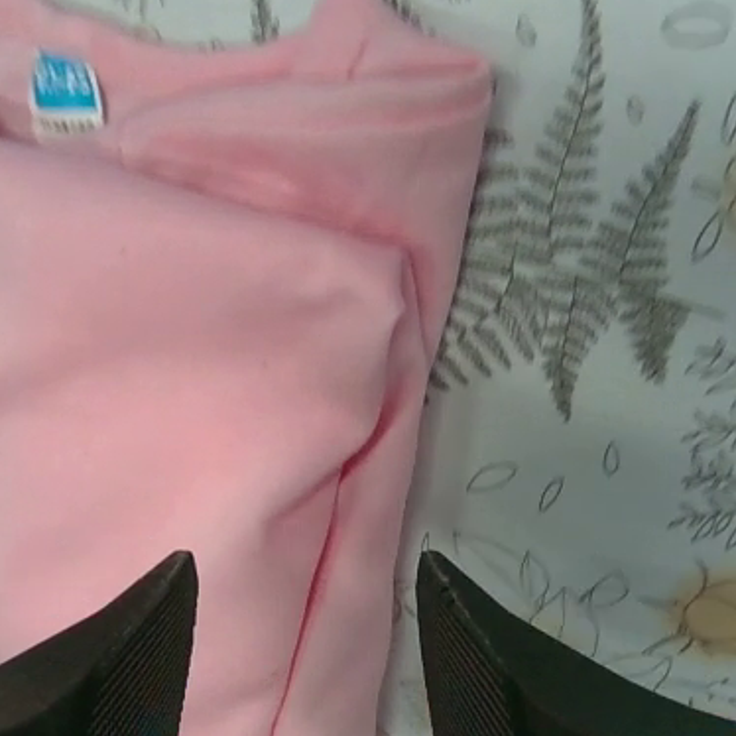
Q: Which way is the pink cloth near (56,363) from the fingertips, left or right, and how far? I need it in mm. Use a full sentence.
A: The side-to-side move that centers the gripper on the pink cloth is 66 millimeters left.
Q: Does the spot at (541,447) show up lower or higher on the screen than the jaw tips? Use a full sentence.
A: In the shot, the spot at (541,447) appears higher than the jaw tips.
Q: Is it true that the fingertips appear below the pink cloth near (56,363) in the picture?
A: Yes.
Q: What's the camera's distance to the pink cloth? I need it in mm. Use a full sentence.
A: Measured from the camera, the pink cloth is 202 millimeters away.
